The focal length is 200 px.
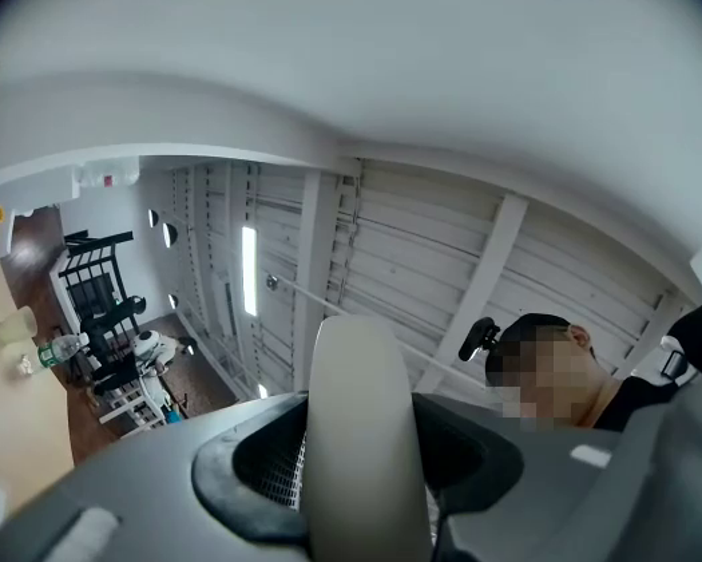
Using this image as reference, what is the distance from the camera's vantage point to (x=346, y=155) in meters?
1.533

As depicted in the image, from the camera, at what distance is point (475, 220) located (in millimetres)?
1523

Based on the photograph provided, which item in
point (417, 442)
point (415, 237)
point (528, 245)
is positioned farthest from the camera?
point (415, 237)

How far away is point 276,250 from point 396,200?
6.374 feet

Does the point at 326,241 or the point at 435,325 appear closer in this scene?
the point at 435,325

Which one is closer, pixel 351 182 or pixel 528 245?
pixel 528 245

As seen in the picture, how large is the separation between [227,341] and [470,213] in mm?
5723

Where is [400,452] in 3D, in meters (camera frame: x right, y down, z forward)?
(0.020, 0.068, 0.063)

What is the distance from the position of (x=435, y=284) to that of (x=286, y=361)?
3.128 m

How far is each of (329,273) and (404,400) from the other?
245.0 centimetres

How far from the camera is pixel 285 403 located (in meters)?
0.072

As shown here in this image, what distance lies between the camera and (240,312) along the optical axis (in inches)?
150.37

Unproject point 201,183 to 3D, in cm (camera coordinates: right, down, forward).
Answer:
(-330.0, -221.2, 374.7)

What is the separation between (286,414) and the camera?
6.6cm

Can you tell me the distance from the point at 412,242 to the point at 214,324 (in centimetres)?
555.5

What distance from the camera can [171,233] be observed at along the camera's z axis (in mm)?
3357

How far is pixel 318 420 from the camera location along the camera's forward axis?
73 millimetres

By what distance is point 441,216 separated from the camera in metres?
1.670

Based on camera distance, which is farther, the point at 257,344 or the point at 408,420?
the point at 257,344

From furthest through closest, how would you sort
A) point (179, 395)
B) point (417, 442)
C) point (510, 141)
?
point (179, 395), point (510, 141), point (417, 442)

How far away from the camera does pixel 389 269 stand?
6.780 feet

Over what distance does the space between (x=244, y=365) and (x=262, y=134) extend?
492.1 cm

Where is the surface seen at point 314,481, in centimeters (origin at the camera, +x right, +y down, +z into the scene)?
(-1.4, 7.6, 5.6)
